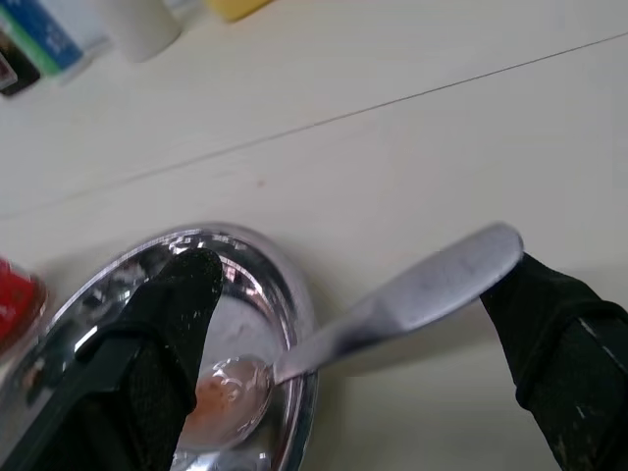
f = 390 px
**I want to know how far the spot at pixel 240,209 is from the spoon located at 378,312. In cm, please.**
14.0 centimeters

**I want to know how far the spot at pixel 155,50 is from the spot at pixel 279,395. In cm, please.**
45.5 centimeters

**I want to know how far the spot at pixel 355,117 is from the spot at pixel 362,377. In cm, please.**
15.4 centimeters

